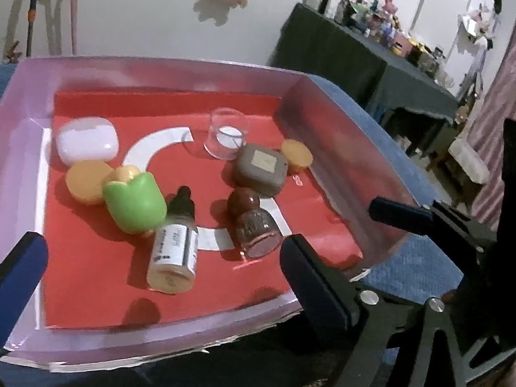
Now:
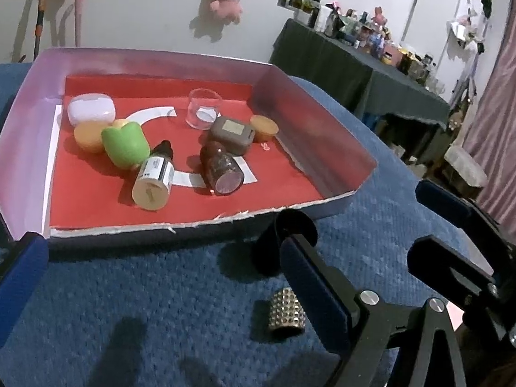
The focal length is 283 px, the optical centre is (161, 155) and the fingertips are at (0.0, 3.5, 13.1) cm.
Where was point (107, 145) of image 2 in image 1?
[110, 204]
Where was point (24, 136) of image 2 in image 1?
[5, 174]
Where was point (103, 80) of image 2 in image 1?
[102, 96]
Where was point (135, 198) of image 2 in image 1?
[150, 282]
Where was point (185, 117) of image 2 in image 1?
[203, 142]
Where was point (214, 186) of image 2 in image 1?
[245, 249]
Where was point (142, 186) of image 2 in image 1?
[160, 274]
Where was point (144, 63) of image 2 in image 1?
[152, 73]
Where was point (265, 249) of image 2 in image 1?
[302, 335]
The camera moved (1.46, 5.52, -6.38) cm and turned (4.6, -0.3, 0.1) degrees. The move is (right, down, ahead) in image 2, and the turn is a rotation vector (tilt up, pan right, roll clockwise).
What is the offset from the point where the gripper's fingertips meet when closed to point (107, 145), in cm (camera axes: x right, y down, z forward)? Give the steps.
Same point in image 1: (110, 204)
Lens distortion: small
With the camera's turn undone = (110, 204) rotated by (-4.6, 0.3, -0.1) degrees = (111, 228)
Shift in y = 228 - 145 = 83 px
Pixels from centre = 228 - 155 = 73 px
Depth = (focal length × move down - pixels from centre × move ahead) / shift = (283 × 5.52 - 73 × (-6.38)) / 83 = (1562.16 - (-465.74)) / 83 = 2027.9 / 83 = 24.4 cm
Right of the camera = (x - centre x) × depth / focal length = (107 - 161) × 24.4 / 283 = -4.7 cm
Down from the camera = (y - centre y) × depth / focal length = (145 - 155) × 24.4 / 283 = -0.9 cm
From the fingertips = (right, down, depth) - fingertips = (-4.7, -0.9, 24.4) - (0.0, 3.5, 13.1) = (-4.7, -4.4, 11.3) cm
Between the fingers? no
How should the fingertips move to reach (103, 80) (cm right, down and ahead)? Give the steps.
Same point in image 1: (102, 96)
Lens distortion: small
With the camera's turn undone = (102, 96) rotated by (-4.6, 0.3, -0.1) degrees = (104, 120)
Shift in y = 120 - 80 = 40 px
Pixels from centre = 120 - 155 = -35 px
Depth = (focal length × move down - pixels from centre × move ahead) / shift = (283 × 5.52 - (-35) × (-6.38)) / 40 = (1562.16 - 223.3) / 40 = 1338.86 / 40 = 33.5 cm
Right of the camera ≈ -7.1 cm
Down from the camera ≈ -9.2 cm
From the fingertips = (right, down, depth) - fingertips = (-7.1, -9.2, 33.5) - (0.0, 3.5, 13.1) = (-7.1, -12.7, 20.4) cm
Between the fingers? no
